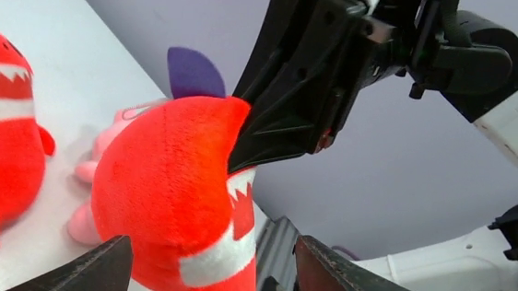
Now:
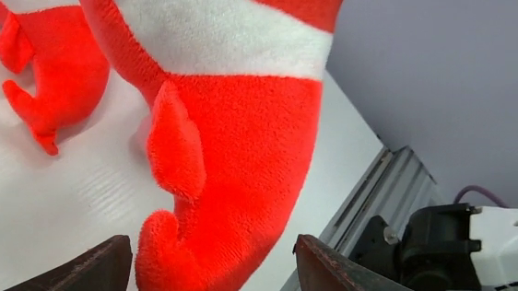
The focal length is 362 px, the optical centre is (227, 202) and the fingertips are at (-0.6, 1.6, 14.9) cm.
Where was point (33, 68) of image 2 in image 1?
out of view
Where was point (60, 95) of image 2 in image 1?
[3, 195]
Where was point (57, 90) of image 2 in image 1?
out of view
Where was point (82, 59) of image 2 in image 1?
[22, 163]
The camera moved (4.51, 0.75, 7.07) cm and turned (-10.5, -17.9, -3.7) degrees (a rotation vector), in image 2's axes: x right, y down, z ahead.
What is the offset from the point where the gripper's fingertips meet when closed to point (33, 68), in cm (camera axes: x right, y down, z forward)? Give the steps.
In image 1: out of view, so can't triangulate
Depth ≈ 30.3 cm
Right of the camera ≈ -16.4 cm
Down from the camera ≈ -11.4 cm
From the fingertips = (right, down, depth) - fingertips = (-16.4, -11.4, 30.3) - (-0.6, 1.6, 14.9) = (-15.8, -13.0, 15.4) cm
Would closing now pinch that exact spot? no
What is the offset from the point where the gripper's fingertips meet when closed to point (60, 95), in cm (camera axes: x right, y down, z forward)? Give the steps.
In image 1: (3, 195)
Lens distortion: small
Corrected for the turn = (3, 195) rotated by (10.5, 17.9, 3.7) degrees = (138, 123)
Disparity in x = 138 - 60 = 78 px
Pixels from centre = 138 - 227 = -89 px
Depth = (focal length · move right - pixels from centre · move ahead) / disparity = (362 · 4.51 - (-89) · 7.07) / 78 = (1632.62 - (-629.23)) / 78 = 2261.85 / 78 = 29.0 cm
Right of the camera ≈ -13.5 cm
Down from the camera ≈ -8.7 cm
From the fingertips = (right, down, depth) - fingertips = (-13.5, -8.7, 29.0) - (-0.6, 1.6, 14.9) = (-12.9, -10.3, 14.1) cm
Would closing now pinch that exact spot? no
